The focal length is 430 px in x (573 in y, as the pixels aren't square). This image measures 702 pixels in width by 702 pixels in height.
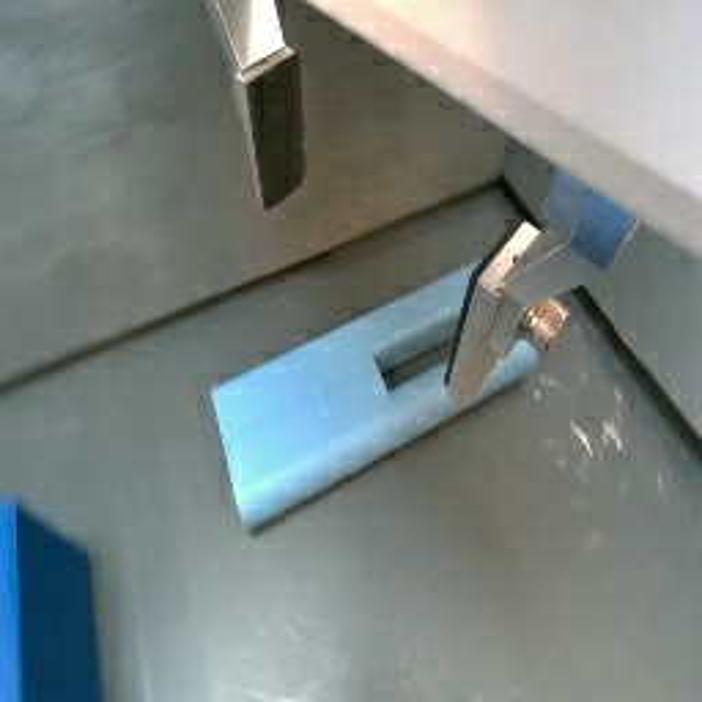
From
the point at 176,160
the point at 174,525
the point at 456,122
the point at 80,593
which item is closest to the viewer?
the point at 80,593

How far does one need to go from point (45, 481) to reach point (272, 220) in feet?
0.49

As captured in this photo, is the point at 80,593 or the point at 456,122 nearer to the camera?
the point at 80,593

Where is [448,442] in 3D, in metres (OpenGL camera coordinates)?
(0.051, -0.033, -0.207)

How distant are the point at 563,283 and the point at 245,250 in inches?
7.07

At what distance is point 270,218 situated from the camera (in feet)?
0.79

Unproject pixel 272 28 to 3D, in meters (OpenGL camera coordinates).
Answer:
(-0.022, 0.075, -0.132)

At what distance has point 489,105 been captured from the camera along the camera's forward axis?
69 millimetres

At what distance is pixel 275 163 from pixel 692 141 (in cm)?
12.7

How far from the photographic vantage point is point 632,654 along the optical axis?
16.6 centimetres

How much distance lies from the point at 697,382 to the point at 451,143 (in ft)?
0.52

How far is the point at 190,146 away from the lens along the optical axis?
0.22m

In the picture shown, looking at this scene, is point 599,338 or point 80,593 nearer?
point 80,593

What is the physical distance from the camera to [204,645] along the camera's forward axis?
0.17m

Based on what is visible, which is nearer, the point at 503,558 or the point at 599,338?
the point at 503,558

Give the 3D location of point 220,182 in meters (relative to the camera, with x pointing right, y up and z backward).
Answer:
(-0.066, 0.068, -0.230)

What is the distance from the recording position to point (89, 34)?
0.20 m

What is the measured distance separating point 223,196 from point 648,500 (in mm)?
237

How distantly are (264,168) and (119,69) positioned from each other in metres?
0.11

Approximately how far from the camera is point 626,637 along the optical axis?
16.9cm

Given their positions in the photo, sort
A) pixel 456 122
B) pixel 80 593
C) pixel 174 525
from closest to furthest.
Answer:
1. pixel 80 593
2. pixel 174 525
3. pixel 456 122

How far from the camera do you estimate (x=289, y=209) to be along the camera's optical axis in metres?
0.24

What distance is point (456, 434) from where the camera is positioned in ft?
0.68
